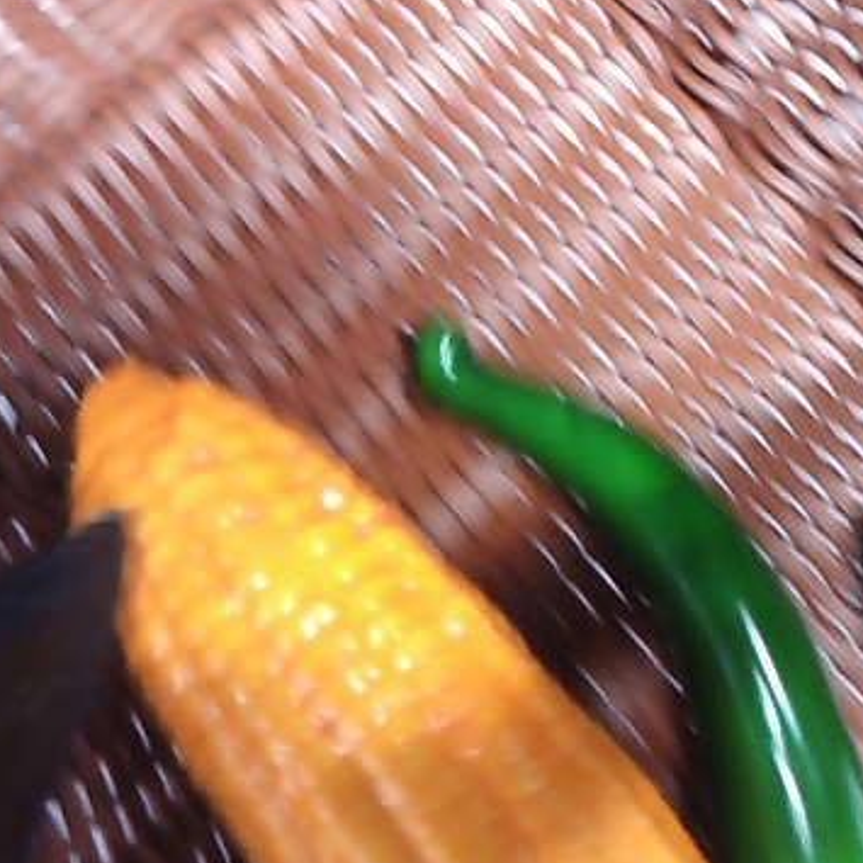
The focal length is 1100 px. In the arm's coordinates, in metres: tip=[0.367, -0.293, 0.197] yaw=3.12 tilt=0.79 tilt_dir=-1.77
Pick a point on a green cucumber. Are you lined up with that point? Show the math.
Green cucumber: pixel (711, 572)
Going straight down, the gripper lands at: (484, 608)
Offset right in the picture: about 0.043 m
Offset up in the picture: about 0.012 m
Picture right, in the arm's axes = (cos(yaw), sin(yaw)) = (cos(3.12), sin(3.12)) = (-1.000, 0.022)
Picture up, in the arm's axes = (-sin(yaw), cos(yaw)) = (-0.022, -1.000)
Move = offset right * picture right + offset up * picture up = 0.043 * (-1.000, 0.022) + 0.012 * (-0.022, -1.000) = (-0.043, -0.011) m
New position = tip + move = (0.367, -0.293) + (-0.043, -0.011) = (0.324, -0.304) m
Length of the move = sqrt((-0.043)^2 + (-0.011)^2) = 0.044 m
Lined up (within 0.02 m)? 0.044 >= 0.02, so no
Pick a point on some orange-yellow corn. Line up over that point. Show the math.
Orange-yellow corn: pixel (361, 681)
Going straight down, the gripper lands at: (484, 608)
Offset right in the picture: about -0.016 m
Offset up in the picture: about -0.009 m
Picture right, in the arm's axes = (cos(yaw), sin(yaw)) = (cos(3.12), sin(3.12)) = (-1.000, 0.022)
Picture up, in the arm's axes = (-sin(yaw), cos(yaw)) = (-0.022, -1.000)
Move = offset right * picture right + offset up * picture up = -0.016 * (-1.000, 0.022) + (-0.009) * (-0.022, -1.000) = (0.016, 0.009) m
New position = tip + move = (0.367, -0.293) + (0.016, 0.009) = (0.383, -0.284) m
Length of the move = sqrt(0.016^2 + 0.009^2) = 0.018 m
Lined up before the move (within 0.02 m)? 0.018 < 0.02, so yes
